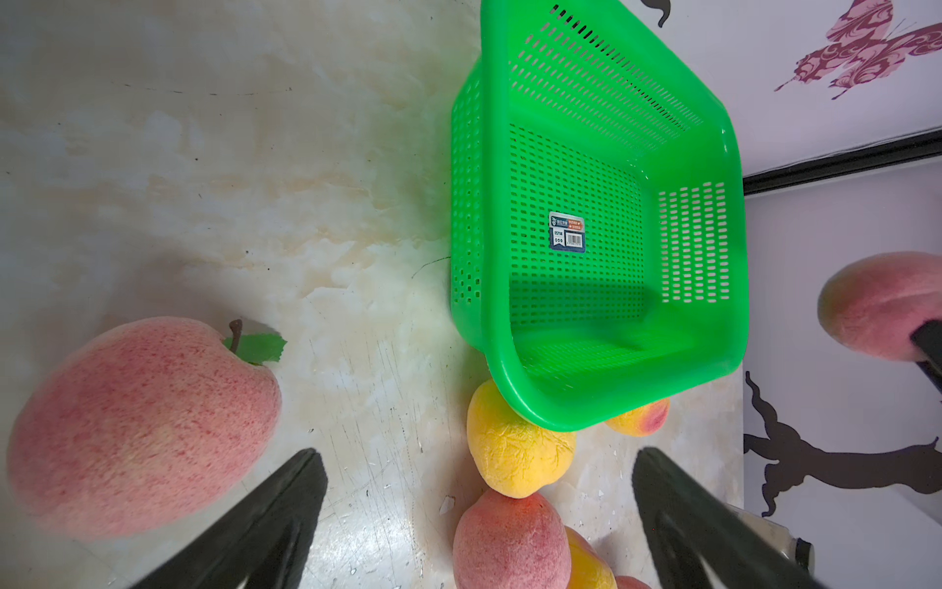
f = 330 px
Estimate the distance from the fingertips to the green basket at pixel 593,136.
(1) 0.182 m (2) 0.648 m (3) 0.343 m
(3) 0.343 m
